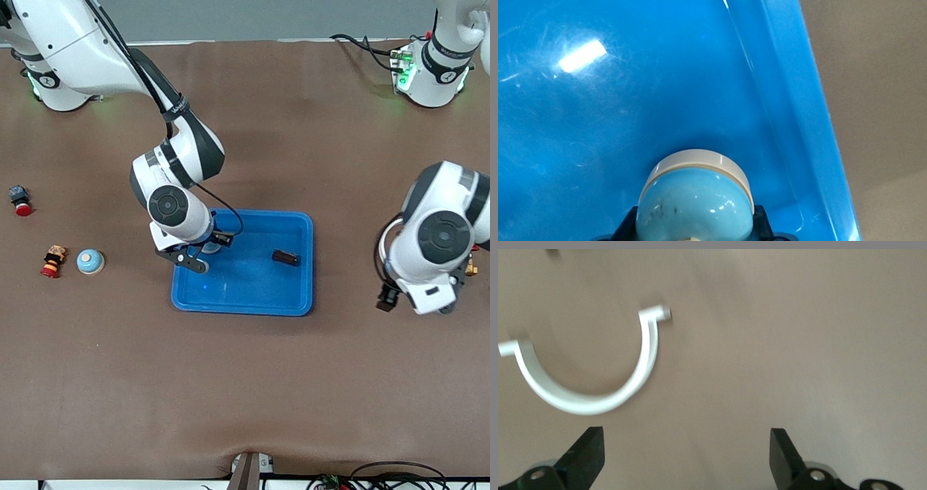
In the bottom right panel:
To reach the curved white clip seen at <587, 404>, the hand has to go left.
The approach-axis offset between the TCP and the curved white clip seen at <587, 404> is 14cm.
